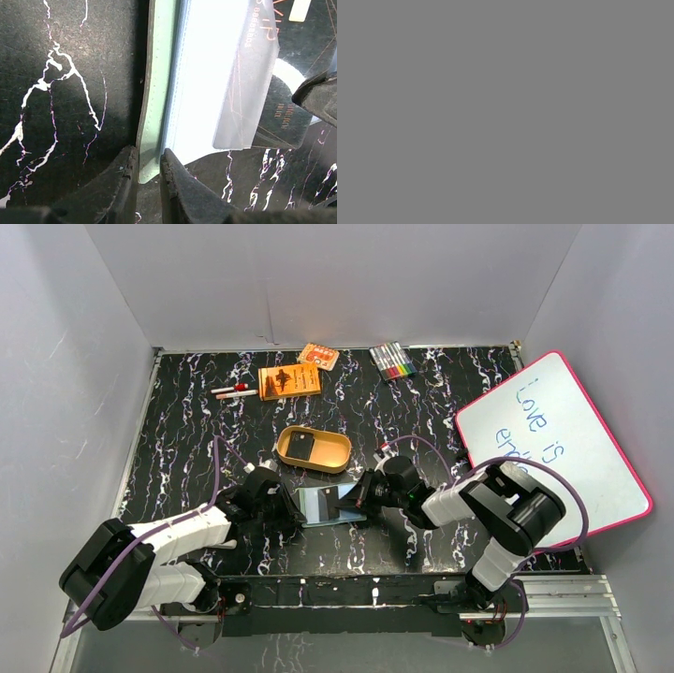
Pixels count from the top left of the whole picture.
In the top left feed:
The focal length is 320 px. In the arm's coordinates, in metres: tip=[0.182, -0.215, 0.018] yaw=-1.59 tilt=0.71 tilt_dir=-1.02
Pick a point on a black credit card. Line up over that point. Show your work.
Black credit card: at (307, 24)
Spot straight below the gripper: (147, 152)
Error right in the image ≈ 0.079 m
Error up in the image ≈ 0.052 m
Image right, in the arm's axes = (cos(yaw), sin(yaw)) = (cos(-1.59), sin(-1.59)) = (-0.019, -1.000)
Image up, in the arm's axes = (-sin(yaw), cos(yaw)) = (1.000, -0.019)
Move = error right × image right + error up × image up = 0.079 × (-0.019, -1.000) + 0.052 × (1.000, -0.019) = (0.050, -0.080) m
Goal = tip + move = (0.182, -0.215) + (0.050, -0.080) = (0.232, -0.295) m
Length of the move = √(0.050² + (-0.080)²) = 0.094 m
Lined up to begin with (within 0.02 m)? 0.094 ≥ 0.02, so no
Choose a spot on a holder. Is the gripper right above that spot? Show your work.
Holder: at (215, 44)
Spot straight below the gripper: (147, 152)
Error right in the image ≈ 0.030 m
Error up in the image ≈ 0.049 m
Image right, in the arm's axes = (cos(yaw), sin(yaw)) = (cos(-1.59), sin(-1.59)) = (-0.019, -1.000)
Image up, in the arm's axes = (-sin(yaw), cos(yaw)) = (1.000, -0.019)
Move = error right × image right + error up × image up = 0.030 × (-0.019, -1.000) + 0.049 × (1.000, -0.019) = (0.048, -0.031) m
Goal = tip + move = (0.182, -0.215) + (0.048, -0.031) = (0.230, -0.246) m
Length of the move = √(0.048² + (-0.031)²) = 0.057 m
Lined up (within 0.02 m)? 0.057 ≥ 0.02, so no
